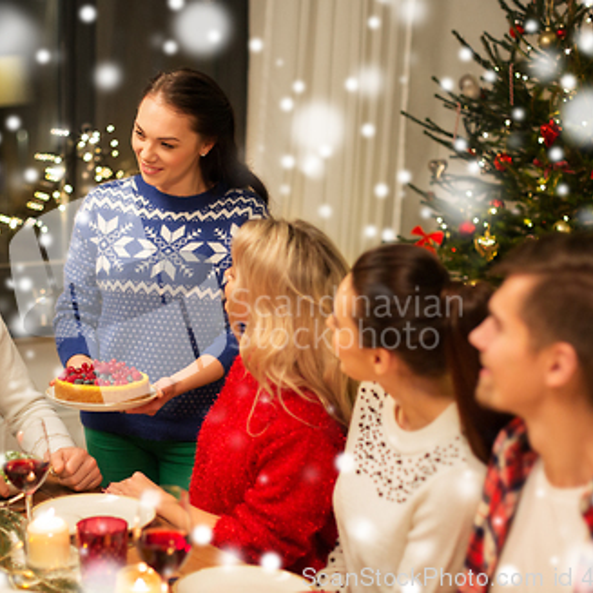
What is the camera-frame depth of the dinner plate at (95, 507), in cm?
148.0
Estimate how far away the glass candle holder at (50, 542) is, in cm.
118.6
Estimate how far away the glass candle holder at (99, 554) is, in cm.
110.8
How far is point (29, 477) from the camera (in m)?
1.35
